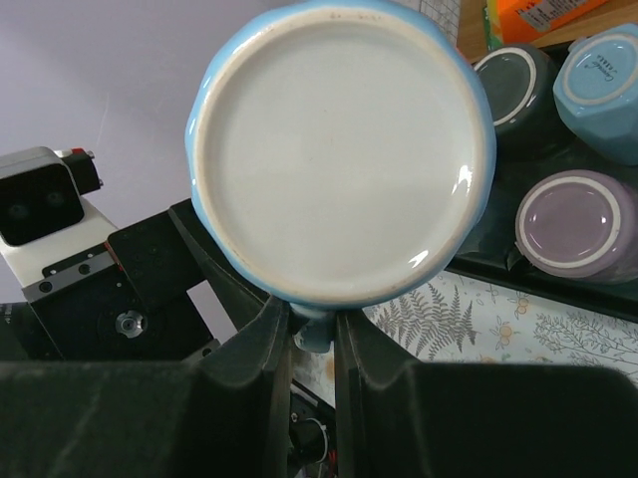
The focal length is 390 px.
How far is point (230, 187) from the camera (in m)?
0.10
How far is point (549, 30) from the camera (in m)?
0.38
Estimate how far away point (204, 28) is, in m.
0.75
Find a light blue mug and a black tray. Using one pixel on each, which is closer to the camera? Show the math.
Light blue mug: at (342, 143), depth ≈ 9.4 cm
Black tray: at (488, 258), depth ≈ 41.7 cm
Comparison: 9.4 < 41.7
Answer: light blue mug
